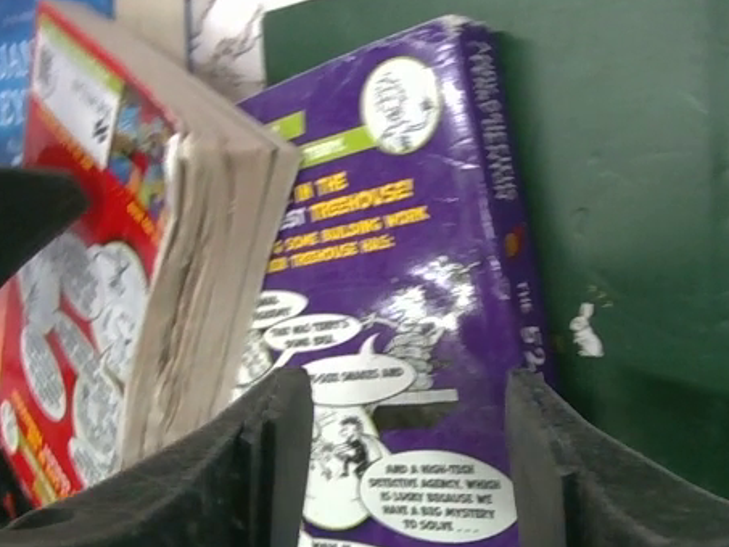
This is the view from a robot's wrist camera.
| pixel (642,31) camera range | 6.1 in |
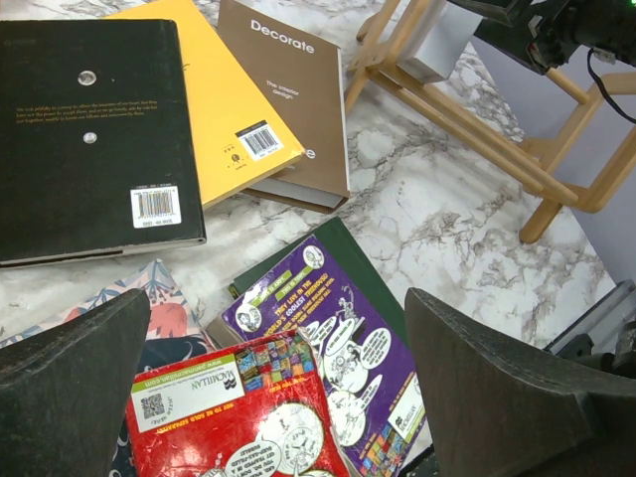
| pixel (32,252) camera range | 11.5 in |
